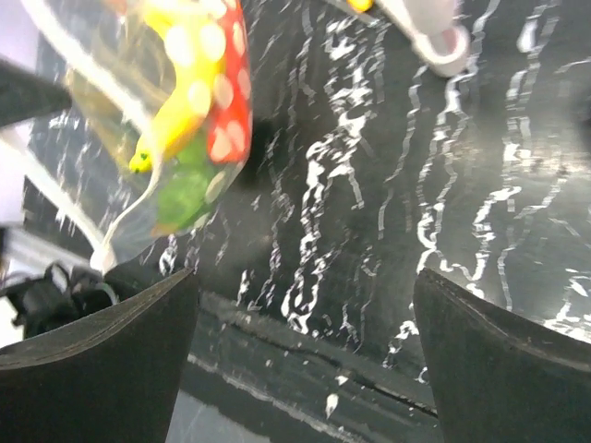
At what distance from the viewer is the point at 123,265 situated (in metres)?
0.61

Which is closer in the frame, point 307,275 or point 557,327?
point 557,327

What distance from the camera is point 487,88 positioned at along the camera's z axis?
36.2cm

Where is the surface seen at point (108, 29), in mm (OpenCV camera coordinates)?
(-128, -132, 277)

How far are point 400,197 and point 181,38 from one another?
9.71 inches

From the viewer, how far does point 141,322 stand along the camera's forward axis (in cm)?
10.0

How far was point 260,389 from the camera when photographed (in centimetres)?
49.5

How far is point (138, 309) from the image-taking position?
0.334 feet

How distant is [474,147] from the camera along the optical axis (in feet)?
1.21

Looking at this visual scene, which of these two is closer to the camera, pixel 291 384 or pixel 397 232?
pixel 397 232

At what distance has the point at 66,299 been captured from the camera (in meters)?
0.53

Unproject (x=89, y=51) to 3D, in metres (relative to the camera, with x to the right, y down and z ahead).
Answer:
(-0.136, -0.113, 0.269)

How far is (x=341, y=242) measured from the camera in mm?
438

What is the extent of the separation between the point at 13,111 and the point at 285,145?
266 millimetres

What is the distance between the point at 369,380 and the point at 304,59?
36.3 cm

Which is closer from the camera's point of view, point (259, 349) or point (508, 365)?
point (508, 365)

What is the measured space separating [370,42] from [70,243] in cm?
56.9
